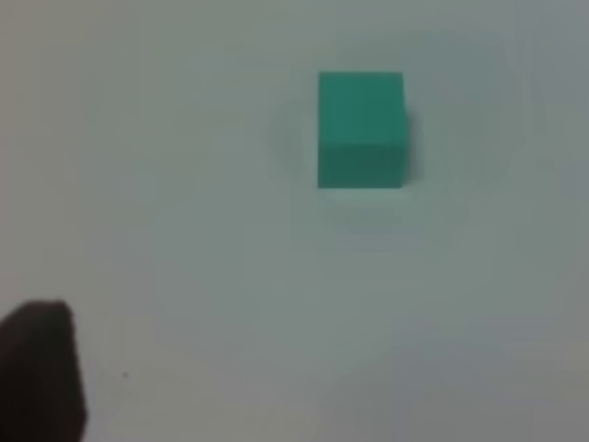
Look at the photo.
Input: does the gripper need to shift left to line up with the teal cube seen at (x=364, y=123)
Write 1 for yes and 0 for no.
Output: 0
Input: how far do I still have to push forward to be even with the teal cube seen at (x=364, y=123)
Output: About 25.6 centimetres.
